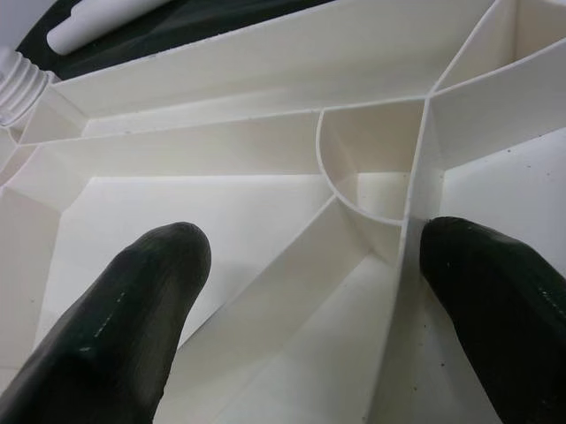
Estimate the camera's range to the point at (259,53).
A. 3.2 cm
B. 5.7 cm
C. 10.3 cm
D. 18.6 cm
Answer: D. 18.6 cm
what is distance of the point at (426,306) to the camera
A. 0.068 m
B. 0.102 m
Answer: B. 0.102 m
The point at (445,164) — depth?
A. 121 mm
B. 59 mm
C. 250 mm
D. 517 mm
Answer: A. 121 mm
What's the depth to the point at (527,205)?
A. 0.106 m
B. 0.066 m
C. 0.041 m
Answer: A. 0.106 m
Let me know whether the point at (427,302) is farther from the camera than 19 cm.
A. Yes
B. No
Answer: B. No
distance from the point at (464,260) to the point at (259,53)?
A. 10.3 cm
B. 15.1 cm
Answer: B. 15.1 cm
